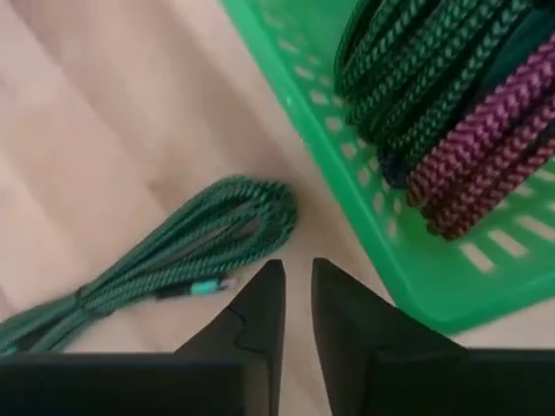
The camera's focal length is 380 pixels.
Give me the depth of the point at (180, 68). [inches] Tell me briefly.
The point at (180, 68) sits 5.4 in from the camera.
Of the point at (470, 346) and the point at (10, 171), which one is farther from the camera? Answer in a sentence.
When the point at (10, 171) and the point at (470, 346) are compared by camera distance, the farther is the point at (10, 171).
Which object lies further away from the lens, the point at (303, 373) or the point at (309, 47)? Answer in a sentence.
Seen from the camera, of the point at (303, 373) and the point at (309, 47) the further one is the point at (303, 373).
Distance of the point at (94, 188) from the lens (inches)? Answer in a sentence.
In this image, the depth of the point at (94, 188) is roughly 6.0 in.
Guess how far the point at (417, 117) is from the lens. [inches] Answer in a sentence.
In this image, the depth of the point at (417, 117) is roughly 4.4 in.
